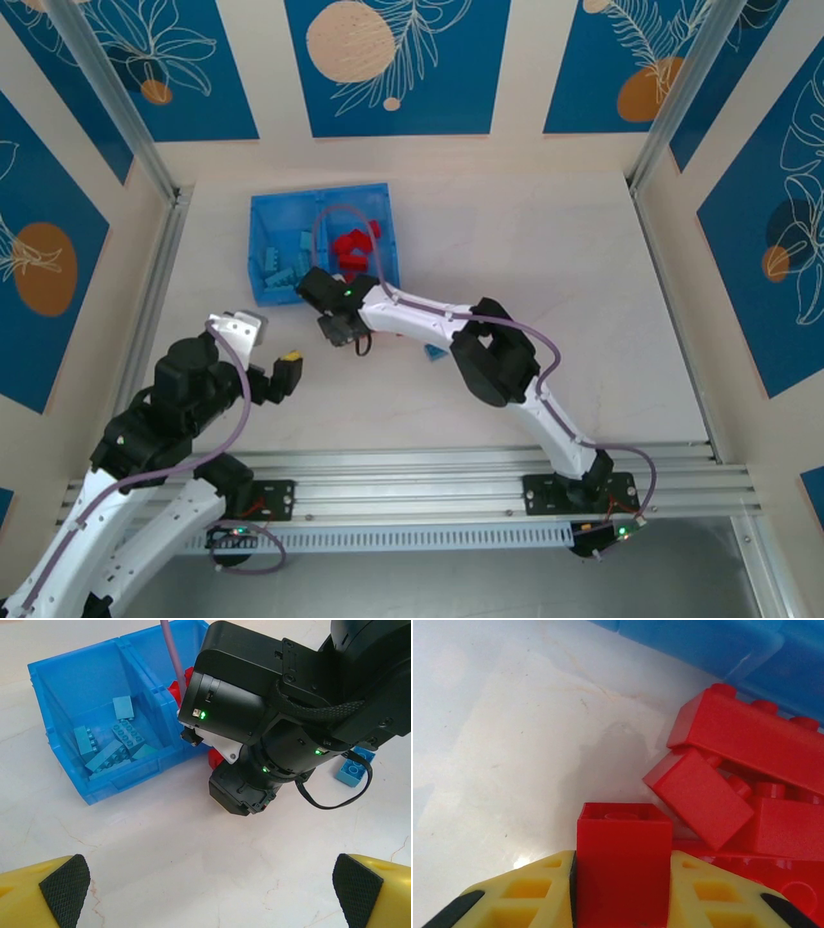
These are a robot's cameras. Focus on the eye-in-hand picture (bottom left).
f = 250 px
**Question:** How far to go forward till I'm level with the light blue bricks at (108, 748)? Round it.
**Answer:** 30cm.

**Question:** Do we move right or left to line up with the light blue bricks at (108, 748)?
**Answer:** Left.

